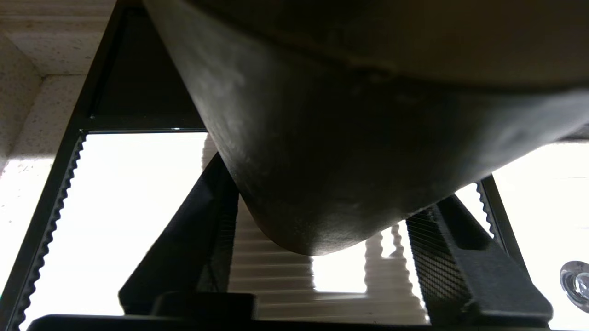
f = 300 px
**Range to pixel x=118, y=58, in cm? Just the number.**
18.0

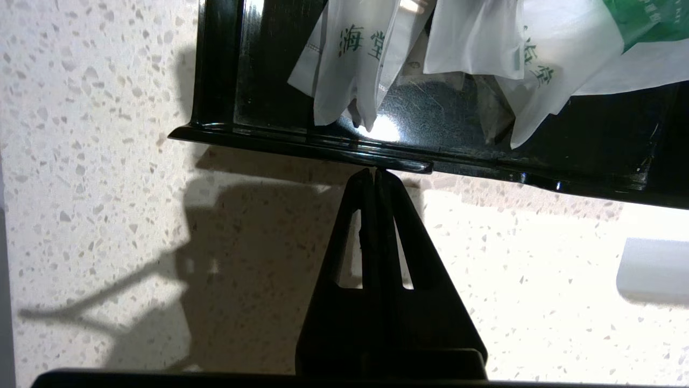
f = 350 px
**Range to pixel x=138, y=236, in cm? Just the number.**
16.9

